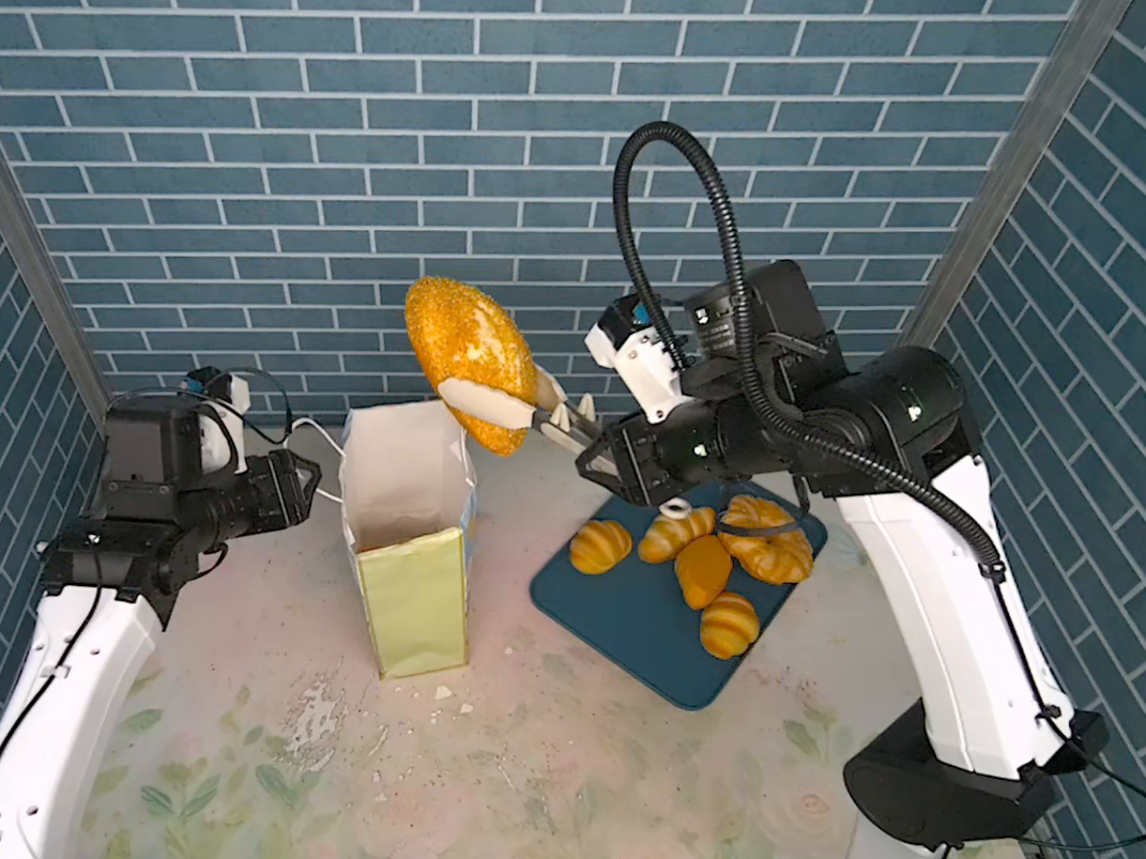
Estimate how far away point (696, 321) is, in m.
0.491
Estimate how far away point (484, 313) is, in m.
0.707
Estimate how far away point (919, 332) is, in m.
1.110
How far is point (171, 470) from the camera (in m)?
0.575
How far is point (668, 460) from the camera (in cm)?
56.2
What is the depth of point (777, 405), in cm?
44.0
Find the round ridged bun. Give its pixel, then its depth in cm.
(599, 548), 104.8 cm
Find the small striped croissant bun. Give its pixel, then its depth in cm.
(731, 623), 97.8 cm
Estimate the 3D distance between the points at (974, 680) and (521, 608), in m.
0.638
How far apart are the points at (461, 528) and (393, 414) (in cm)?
18.6
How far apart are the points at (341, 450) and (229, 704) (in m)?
0.356
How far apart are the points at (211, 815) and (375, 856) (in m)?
0.188
